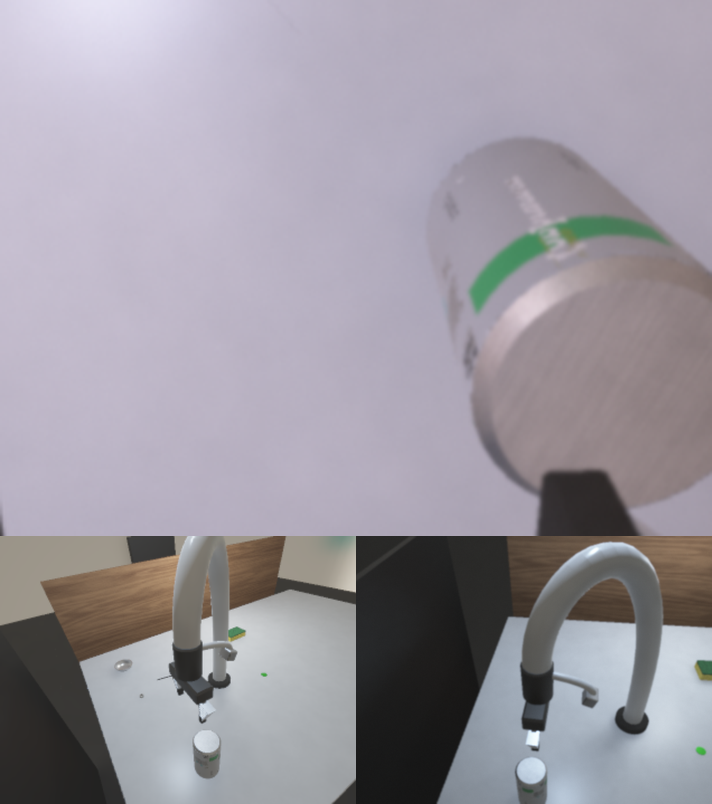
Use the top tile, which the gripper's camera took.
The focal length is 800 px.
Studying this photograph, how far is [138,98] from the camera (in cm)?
27.5

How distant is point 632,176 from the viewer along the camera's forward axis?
0.943 feet

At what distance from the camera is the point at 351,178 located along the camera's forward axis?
287mm

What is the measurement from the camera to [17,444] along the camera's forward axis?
0.33 m

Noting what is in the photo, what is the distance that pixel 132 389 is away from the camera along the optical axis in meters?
0.32

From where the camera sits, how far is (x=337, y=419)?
1.063 feet

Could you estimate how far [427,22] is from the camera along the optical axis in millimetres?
267
